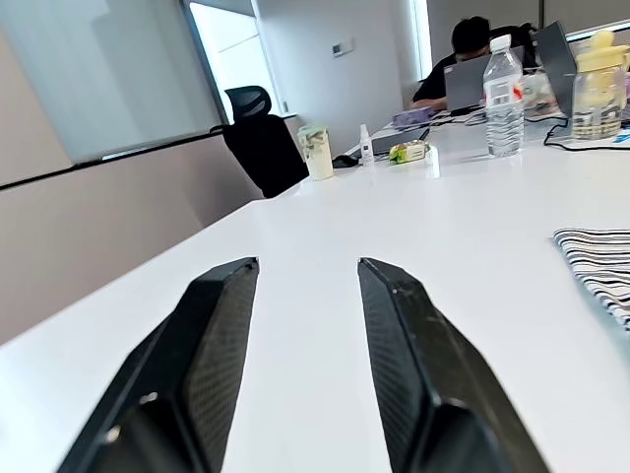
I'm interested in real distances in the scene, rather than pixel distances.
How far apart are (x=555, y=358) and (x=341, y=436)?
154 mm

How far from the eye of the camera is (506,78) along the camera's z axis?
0.563 meters

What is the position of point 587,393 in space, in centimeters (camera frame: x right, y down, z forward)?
(16.2, 8.5, 17.6)

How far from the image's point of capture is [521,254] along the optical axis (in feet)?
1.029

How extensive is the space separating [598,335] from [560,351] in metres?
0.031

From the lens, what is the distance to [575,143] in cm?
58.6

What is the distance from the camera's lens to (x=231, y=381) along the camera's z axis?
0.070 meters

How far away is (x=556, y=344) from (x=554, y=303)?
1.86 inches

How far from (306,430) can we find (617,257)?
30.8 centimetres

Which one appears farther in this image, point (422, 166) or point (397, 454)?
point (422, 166)

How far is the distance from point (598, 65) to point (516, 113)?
14.8 cm

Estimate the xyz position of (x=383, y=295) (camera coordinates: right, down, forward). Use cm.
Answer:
(1.7, 1.1, 7.4)

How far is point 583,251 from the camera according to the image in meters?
0.287

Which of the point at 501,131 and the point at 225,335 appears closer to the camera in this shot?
the point at 225,335

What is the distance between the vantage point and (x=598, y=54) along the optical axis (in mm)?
523

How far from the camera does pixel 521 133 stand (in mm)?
608

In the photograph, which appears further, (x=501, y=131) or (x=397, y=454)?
(x=501, y=131)

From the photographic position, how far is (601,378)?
0.181 m

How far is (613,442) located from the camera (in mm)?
149

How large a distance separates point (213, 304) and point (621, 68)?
2.647 feet

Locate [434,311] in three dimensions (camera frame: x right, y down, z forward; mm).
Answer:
(26, 13, 65)
